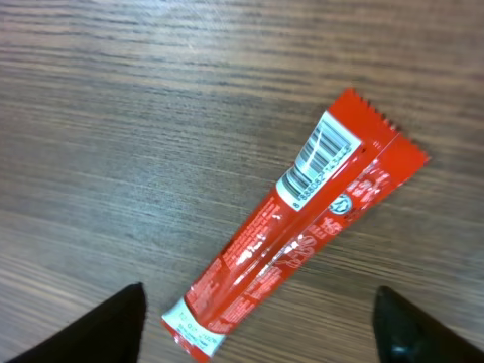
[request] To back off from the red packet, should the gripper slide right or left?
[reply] left
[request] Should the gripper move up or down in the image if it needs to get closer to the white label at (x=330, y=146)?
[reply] up
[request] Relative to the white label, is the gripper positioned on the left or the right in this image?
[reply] left
